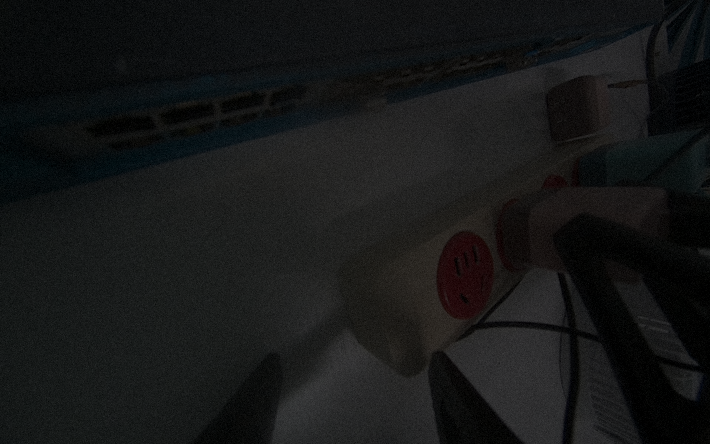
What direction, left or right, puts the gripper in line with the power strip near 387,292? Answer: Hmm, right.
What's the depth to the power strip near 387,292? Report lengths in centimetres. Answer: Depth: 9.3 cm.
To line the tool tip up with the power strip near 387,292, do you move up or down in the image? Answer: Should be up.
